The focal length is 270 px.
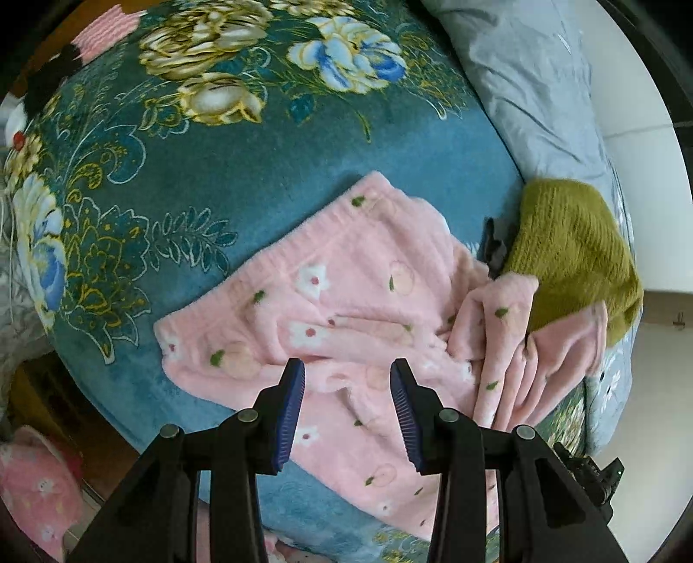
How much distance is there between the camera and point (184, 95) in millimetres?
219

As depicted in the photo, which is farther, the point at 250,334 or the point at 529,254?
the point at 529,254

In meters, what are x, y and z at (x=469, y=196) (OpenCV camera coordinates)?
(0.192, -0.155, 0.360)

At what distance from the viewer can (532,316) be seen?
34.7 centimetres

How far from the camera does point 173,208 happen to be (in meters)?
0.230

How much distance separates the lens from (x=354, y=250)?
0.918 ft

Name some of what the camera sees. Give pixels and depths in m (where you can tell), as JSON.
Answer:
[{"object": "grey-blue pillow", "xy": [533, 78]}, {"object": "teal floral blanket", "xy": [217, 173], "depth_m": 0.246}, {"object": "olive knit garment", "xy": [572, 247], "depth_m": 0.313}]

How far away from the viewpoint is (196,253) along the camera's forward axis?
0.242 metres

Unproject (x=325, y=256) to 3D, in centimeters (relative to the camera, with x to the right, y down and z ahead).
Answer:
(-1.9, -4.1, 26.8)

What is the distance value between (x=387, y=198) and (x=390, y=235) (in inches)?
1.65

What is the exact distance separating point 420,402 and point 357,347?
168mm

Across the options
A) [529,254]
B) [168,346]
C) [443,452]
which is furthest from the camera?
[529,254]

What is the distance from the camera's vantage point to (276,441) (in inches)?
2.74

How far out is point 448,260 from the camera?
1.050ft

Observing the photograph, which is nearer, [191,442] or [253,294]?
[191,442]

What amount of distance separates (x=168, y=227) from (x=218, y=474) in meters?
0.262

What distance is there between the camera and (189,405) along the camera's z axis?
23.6cm

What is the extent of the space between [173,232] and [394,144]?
29.5cm
